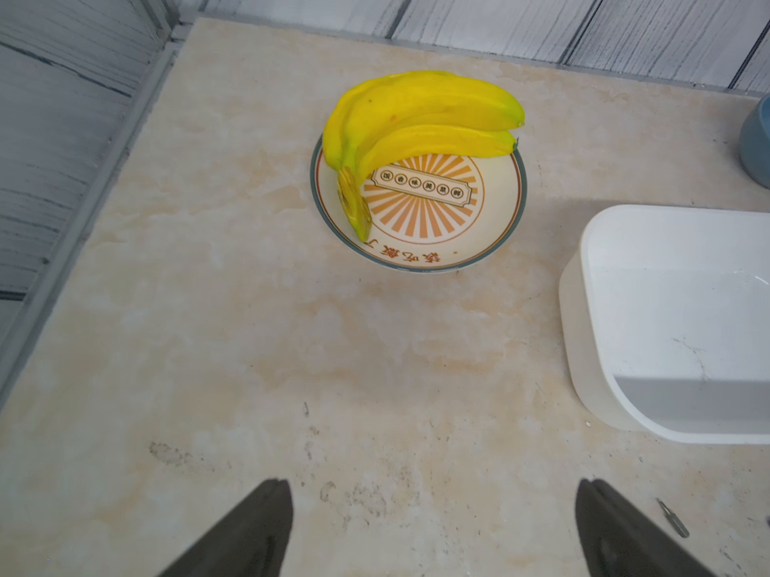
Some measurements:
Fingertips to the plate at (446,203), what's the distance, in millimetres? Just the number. 256
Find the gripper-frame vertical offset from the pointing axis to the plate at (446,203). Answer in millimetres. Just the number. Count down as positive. -24
